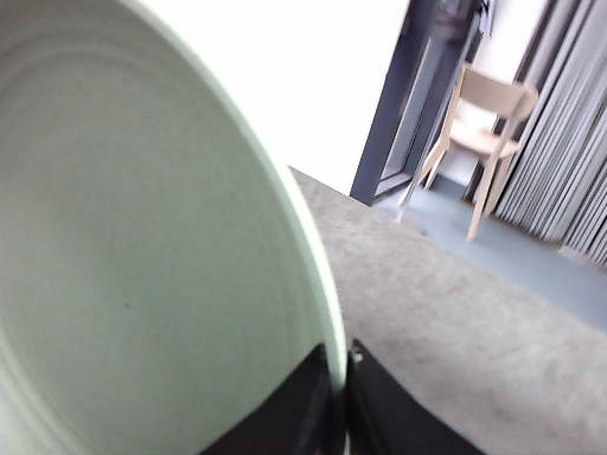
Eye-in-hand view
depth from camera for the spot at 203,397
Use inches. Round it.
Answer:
Around 7 in.
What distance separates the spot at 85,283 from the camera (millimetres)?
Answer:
Around 179 mm.
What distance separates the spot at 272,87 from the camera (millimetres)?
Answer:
Around 1115 mm.
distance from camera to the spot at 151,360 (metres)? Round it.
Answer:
Around 0.18 m.
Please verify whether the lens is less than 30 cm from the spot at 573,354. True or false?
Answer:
False.
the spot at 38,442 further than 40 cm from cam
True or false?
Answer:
False.
